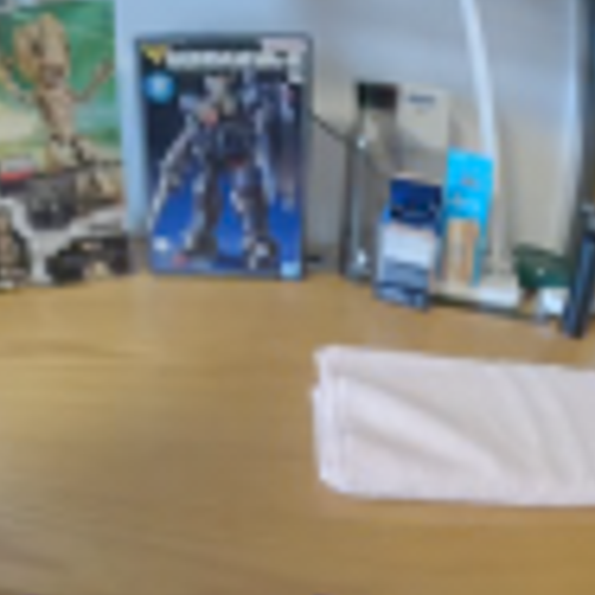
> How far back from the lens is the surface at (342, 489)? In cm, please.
39.4
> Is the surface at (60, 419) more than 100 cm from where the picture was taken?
no
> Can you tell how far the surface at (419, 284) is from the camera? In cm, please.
66.0
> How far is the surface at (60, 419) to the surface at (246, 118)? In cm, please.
38.3
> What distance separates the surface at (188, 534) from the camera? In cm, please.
34.4
